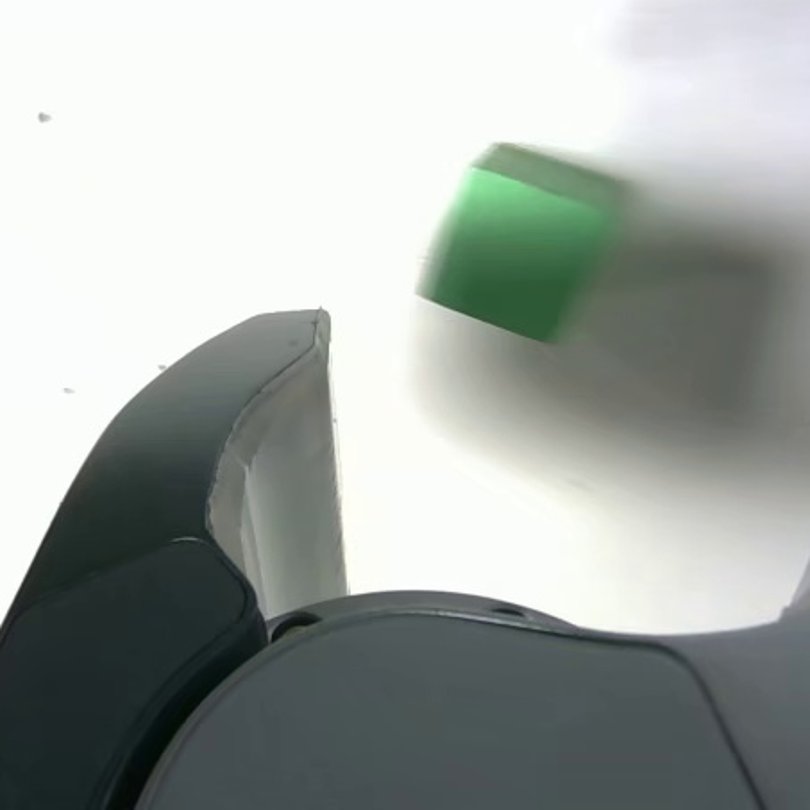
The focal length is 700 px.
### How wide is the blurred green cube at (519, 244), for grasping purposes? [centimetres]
4.0 cm

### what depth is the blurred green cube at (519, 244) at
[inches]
7.2 in

